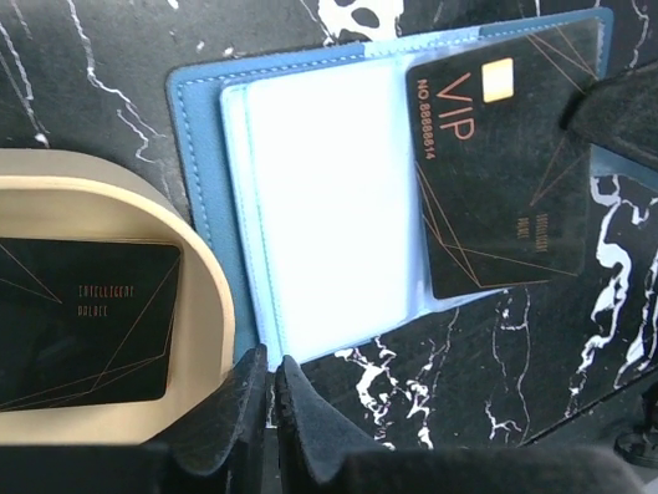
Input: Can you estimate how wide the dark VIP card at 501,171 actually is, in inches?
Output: 2
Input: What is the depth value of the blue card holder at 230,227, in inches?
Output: 6
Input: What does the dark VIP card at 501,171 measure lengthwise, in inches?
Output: 3
